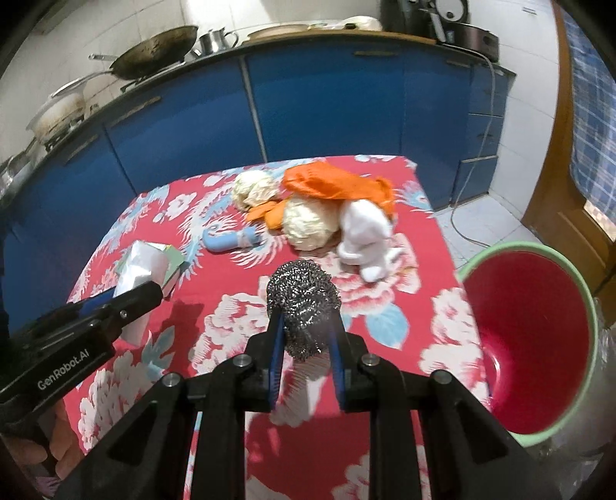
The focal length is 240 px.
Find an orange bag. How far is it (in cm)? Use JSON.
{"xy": [317, 179], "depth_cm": 18.2}
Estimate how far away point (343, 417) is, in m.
0.130
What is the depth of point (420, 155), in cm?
77.2
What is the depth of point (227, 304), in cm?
20.7
